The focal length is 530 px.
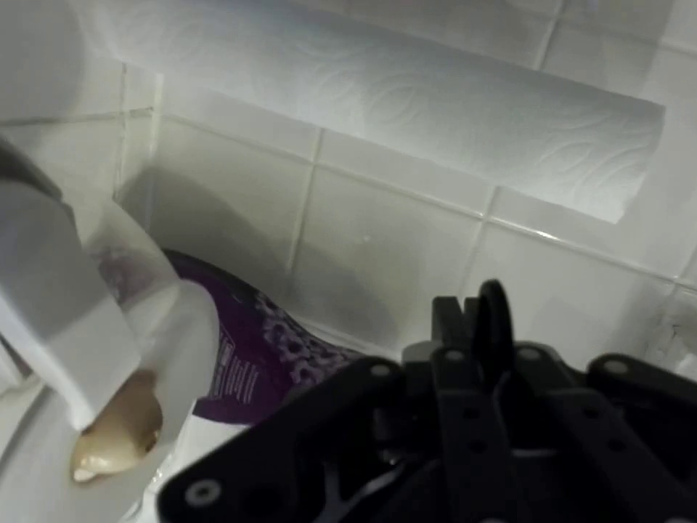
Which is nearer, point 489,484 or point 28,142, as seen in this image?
point 489,484

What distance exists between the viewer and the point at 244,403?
1.043 feet

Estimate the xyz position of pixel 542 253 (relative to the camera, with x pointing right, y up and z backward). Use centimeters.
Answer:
(11.4, 0.4, -30.8)

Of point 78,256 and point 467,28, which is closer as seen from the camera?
point 78,256

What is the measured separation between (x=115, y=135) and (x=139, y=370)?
0.680 feet

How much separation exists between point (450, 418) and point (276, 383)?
22.7 cm

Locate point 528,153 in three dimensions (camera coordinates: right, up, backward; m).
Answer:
(0.077, 0.046, -0.224)

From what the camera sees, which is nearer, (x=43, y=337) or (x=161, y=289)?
(x=43, y=337)

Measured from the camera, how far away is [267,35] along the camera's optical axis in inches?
9.78

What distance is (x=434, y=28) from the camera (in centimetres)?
28.7

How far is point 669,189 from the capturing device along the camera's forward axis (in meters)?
0.276

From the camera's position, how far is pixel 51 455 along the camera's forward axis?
145mm

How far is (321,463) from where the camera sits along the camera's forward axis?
0.098 m

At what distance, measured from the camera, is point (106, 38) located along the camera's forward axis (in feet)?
0.913

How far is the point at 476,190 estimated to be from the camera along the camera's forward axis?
30.8cm

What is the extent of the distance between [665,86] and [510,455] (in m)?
0.250

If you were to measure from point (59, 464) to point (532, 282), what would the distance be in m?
0.256

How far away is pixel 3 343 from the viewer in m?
0.116

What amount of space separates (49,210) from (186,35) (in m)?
0.182

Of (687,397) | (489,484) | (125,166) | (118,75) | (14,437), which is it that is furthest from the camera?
(125,166)

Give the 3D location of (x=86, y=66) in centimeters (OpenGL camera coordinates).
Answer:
(-14.0, 10.4, -29.1)

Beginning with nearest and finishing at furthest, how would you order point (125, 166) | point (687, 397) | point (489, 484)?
point (489, 484) → point (687, 397) → point (125, 166)

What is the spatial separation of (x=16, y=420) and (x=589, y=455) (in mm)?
125
